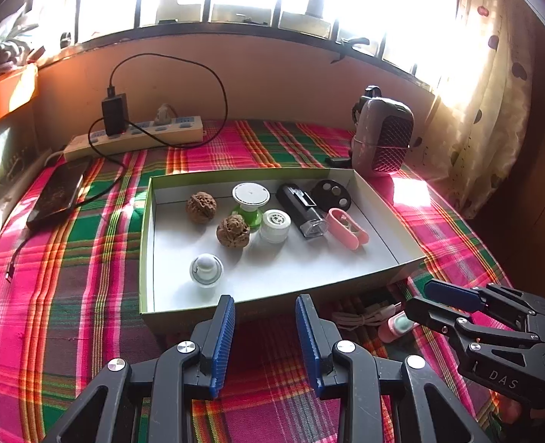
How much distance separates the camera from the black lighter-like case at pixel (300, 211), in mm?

230 mm

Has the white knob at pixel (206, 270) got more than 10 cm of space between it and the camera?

yep

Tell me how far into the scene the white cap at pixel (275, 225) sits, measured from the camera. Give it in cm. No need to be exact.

21 cm

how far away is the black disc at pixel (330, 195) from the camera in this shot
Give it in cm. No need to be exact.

26 cm

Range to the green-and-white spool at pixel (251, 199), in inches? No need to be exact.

8 in

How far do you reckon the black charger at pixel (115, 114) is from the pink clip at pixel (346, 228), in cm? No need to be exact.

38 cm

